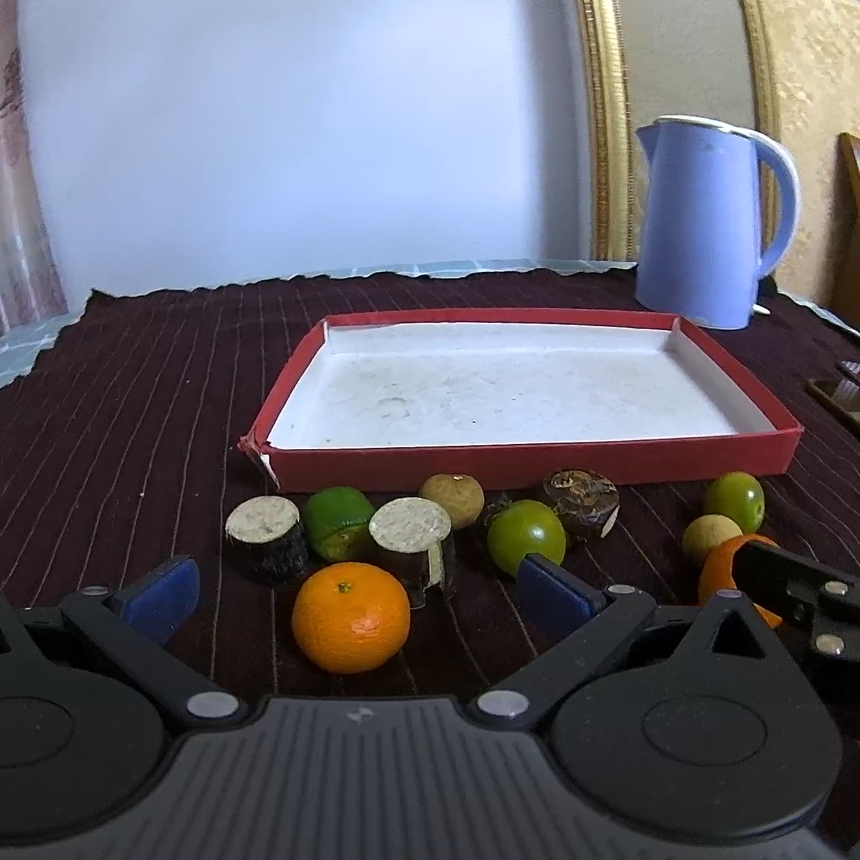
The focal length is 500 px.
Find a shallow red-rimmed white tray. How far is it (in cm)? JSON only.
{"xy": [501, 395], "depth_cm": 33.5}
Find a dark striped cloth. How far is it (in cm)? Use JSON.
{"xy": [104, 464], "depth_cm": 30.9}
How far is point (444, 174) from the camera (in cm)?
83.5
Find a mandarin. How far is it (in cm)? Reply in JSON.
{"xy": [350, 610], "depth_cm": 16.4}
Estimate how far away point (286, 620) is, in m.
0.194
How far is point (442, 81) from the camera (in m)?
0.732
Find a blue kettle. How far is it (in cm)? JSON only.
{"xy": [703, 260], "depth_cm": 41.0}
